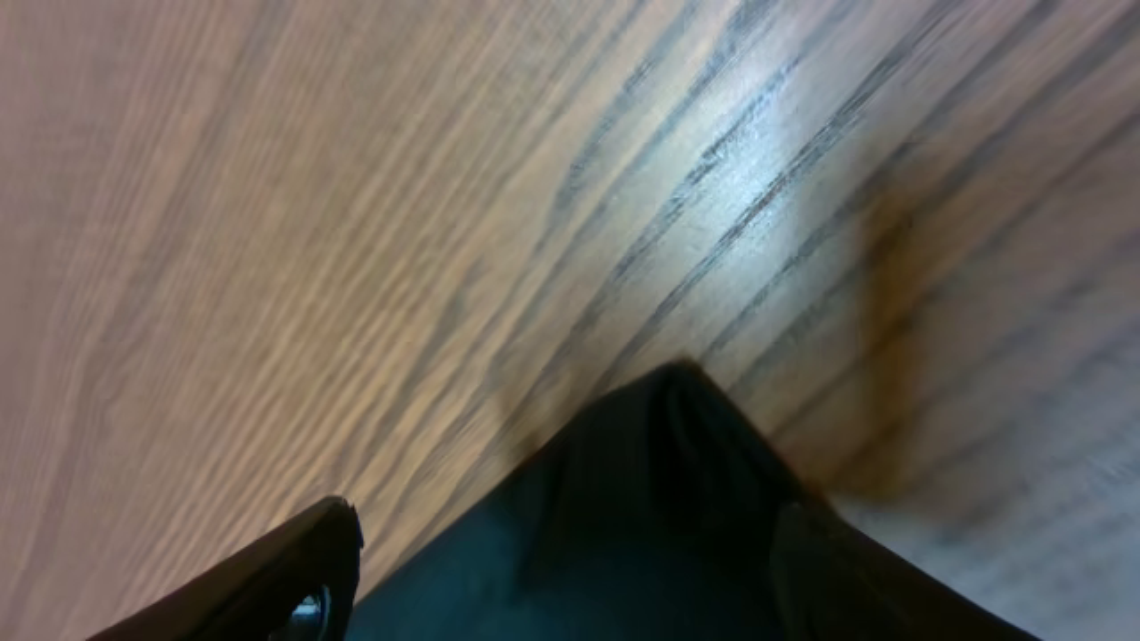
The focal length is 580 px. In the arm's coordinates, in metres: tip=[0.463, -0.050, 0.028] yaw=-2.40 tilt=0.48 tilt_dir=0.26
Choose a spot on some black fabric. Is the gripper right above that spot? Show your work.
Black fabric: pixel (611, 549)
Where the gripper would land: (622, 460)
Offset right in the image ≈ -0.002 m
Offset up in the image ≈ -0.021 m
Image right, in the arm's axes = (cos(yaw), sin(yaw)) = (cos(-2.40), sin(-2.40)) = (-0.737, -0.675)
Image up, in the arm's axes = (-sin(yaw), cos(yaw)) = (0.675, -0.737)
Move = offset right * image right + offset up * image up = -0.002 * (-0.737, -0.675) + (-0.021) * (0.675, -0.737) = (-0.013, 0.017) m
Target = tip + move = (0.463, -0.050) + (-0.013, 0.017) = (0.450, -0.033) m
Distance to move = sqrt((-0.013)^2 + 0.017^2) = 0.021 m
Lined up (within 0.02 m)? 0.021 >= 0.02, so no
